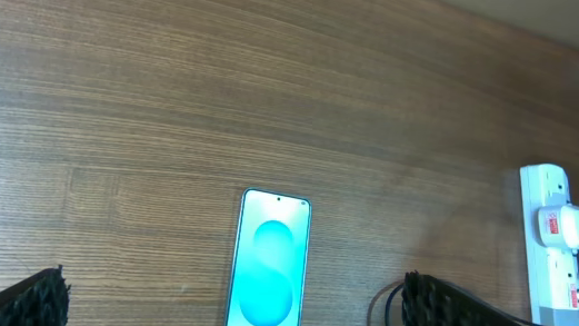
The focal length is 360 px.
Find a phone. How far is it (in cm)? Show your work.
Position in the image: (265, 307)
Edge pixels: (231, 271), (304, 280)
Span in the image = √((304 - 231)² + (280 - 271)²) = 74 px
Physical span ≈ 7.0 cm
Distance = focal length · physical span / span in the image = 360 · 7.0 / 74 = 34.1 cm
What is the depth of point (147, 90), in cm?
33.4
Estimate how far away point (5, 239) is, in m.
0.28
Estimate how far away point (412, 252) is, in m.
0.39
